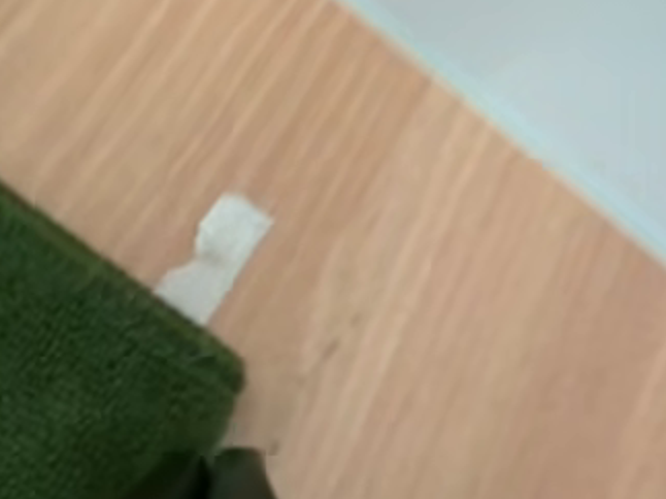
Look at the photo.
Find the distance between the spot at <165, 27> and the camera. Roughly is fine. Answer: 19 centimetres
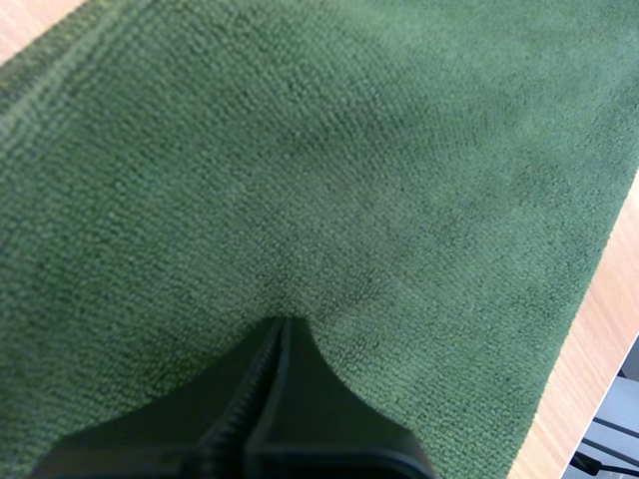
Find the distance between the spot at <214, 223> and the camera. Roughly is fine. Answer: 10 centimetres
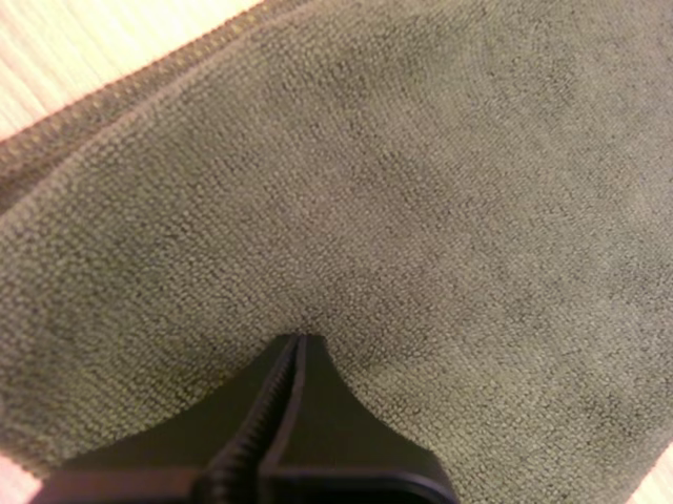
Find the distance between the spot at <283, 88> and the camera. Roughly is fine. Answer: 13 centimetres
